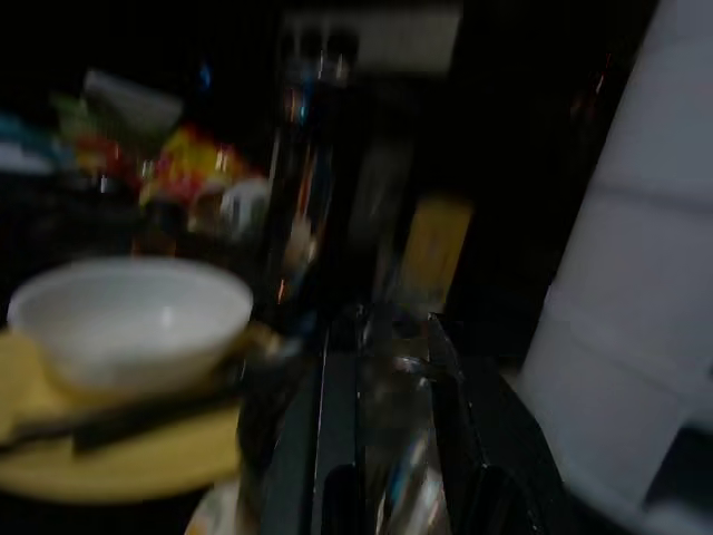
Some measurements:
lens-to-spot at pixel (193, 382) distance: 0.307 m
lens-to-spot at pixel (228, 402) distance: 0.303 m
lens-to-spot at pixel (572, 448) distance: 0.304 m
